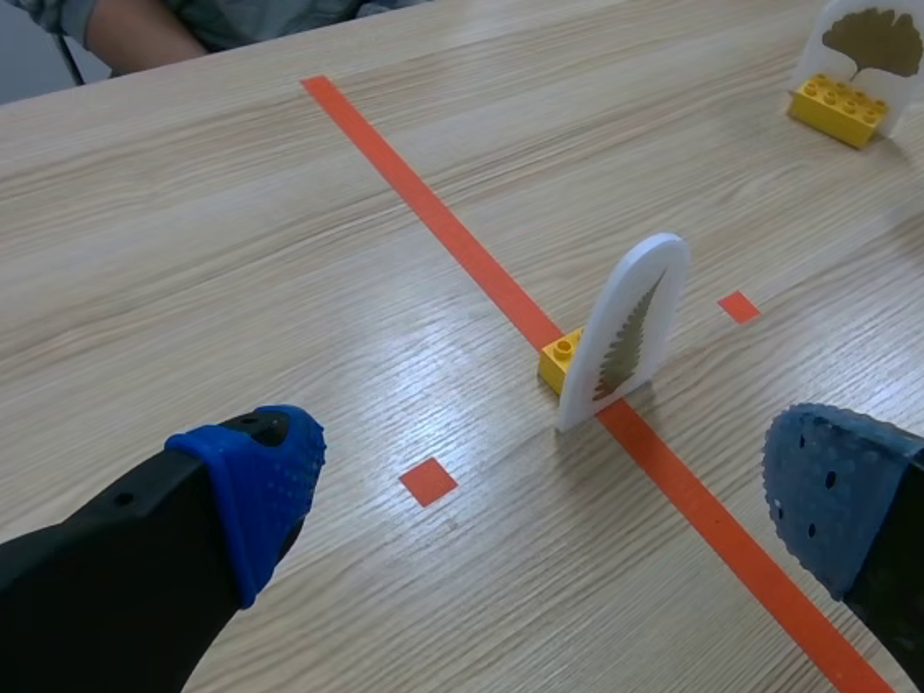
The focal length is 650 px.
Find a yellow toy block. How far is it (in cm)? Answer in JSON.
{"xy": [827, 105], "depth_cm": 48.4}
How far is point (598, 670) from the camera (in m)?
0.263
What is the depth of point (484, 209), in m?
0.412
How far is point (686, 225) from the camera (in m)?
0.421
